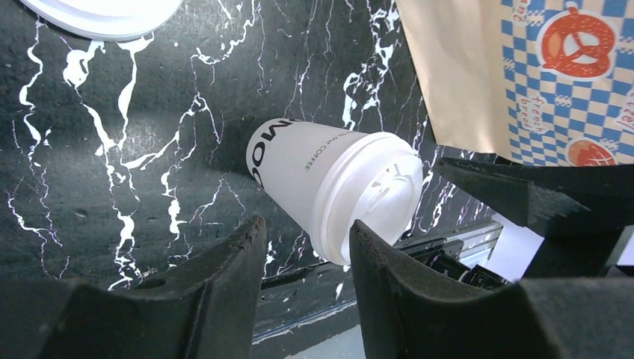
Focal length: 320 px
Under 80 mm from my fingertips to the white paper cup at (339, 176)? -> Yes
left or right of the jaws: the lid at (113, 20) -> Left
Measured only along the gripper's pointing direction, how far away from the fingertips is the lid at (113, 20)? -> 78 mm
